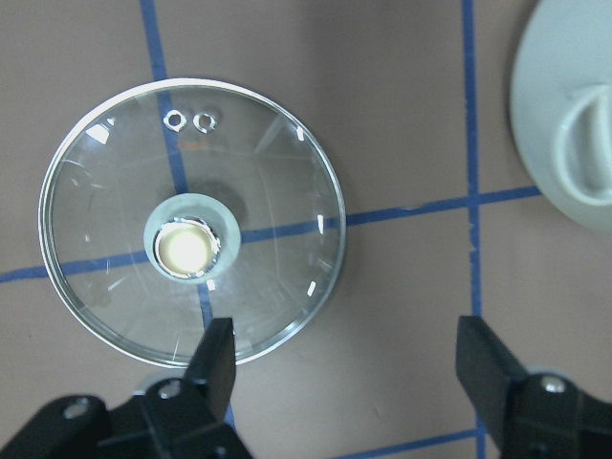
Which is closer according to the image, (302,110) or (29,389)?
(302,110)

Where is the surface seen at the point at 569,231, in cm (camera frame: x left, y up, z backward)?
(-23.1, -0.4, -40.3)

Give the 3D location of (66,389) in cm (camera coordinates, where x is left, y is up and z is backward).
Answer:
(21.1, -13.8, -38.0)

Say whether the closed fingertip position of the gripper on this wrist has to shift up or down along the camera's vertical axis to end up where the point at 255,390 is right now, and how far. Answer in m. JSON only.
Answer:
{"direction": "down", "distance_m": 0.108}

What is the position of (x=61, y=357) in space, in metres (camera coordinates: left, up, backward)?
(0.211, -0.108, -0.374)

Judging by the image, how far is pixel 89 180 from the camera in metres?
0.34

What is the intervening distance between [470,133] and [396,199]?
82mm

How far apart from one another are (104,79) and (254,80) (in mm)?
111

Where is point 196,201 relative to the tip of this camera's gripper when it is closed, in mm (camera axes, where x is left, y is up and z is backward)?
(96, 58, -164)

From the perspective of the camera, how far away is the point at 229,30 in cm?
33.5

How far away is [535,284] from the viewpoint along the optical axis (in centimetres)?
41.1

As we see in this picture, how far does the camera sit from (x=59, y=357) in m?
0.37

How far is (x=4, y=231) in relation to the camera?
0.35 meters

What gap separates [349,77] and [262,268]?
0.17 meters

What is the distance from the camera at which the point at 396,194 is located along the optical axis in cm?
37.8

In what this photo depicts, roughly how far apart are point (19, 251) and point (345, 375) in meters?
0.29

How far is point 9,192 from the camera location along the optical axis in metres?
0.34

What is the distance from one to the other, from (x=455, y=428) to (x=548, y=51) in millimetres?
345

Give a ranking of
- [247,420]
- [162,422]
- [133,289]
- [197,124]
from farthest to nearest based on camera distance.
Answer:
[247,420]
[133,289]
[197,124]
[162,422]

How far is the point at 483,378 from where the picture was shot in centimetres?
12.7

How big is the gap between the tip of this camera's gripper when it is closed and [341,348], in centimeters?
25.4

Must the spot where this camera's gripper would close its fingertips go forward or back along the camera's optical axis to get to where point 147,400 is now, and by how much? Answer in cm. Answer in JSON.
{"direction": "back", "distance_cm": 5.9}

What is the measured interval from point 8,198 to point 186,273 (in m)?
0.16

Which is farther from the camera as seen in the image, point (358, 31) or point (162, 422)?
point (358, 31)

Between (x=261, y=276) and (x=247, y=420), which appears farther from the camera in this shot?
(x=247, y=420)

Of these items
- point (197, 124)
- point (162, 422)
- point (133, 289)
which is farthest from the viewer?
point (133, 289)

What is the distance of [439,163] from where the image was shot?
37.6 centimetres
